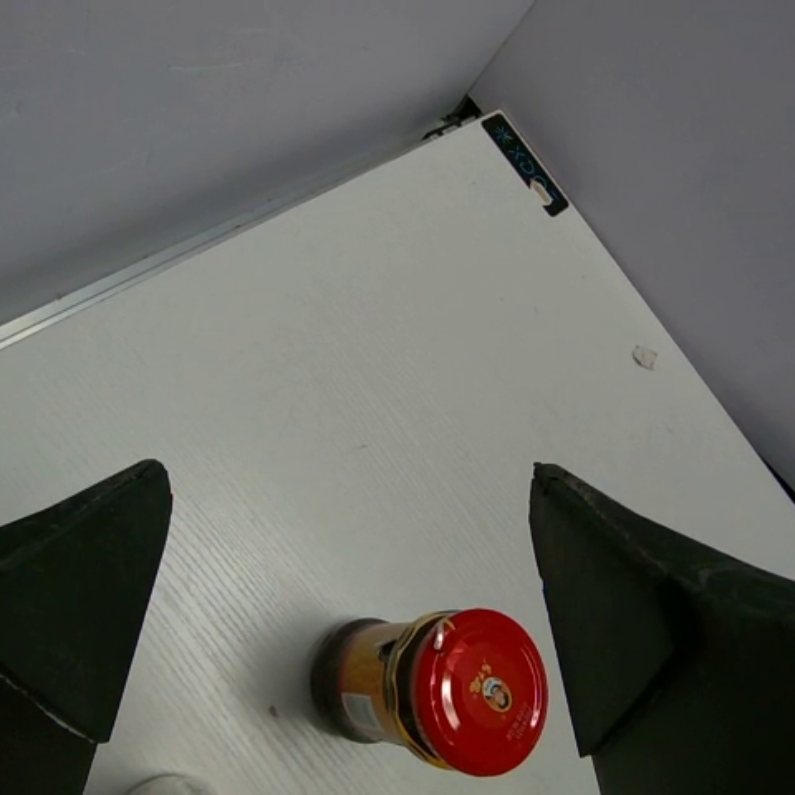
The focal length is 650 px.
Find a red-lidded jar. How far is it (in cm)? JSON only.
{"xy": [446, 686], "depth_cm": 26.1}
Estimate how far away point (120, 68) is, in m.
0.287
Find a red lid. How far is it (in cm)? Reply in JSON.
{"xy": [479, 688], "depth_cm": 26.8}
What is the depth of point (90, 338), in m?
0.381
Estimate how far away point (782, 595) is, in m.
0.074
